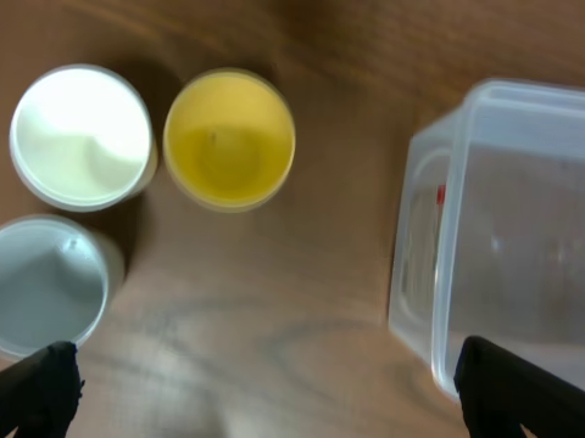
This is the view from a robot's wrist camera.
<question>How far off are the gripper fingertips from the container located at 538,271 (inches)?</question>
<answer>about 13.2 inches</answer>
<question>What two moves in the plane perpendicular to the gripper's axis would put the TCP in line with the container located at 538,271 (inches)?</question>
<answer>right by 9.3 inches; down by 4.5 inches</answer>
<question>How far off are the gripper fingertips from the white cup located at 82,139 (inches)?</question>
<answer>about 9.9 inches</answer>
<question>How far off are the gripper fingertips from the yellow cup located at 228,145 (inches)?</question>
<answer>about 9.1 inches</answer>
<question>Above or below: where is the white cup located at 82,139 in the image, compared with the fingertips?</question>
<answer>above</answer>
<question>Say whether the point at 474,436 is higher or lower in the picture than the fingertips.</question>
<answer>lower</answer>
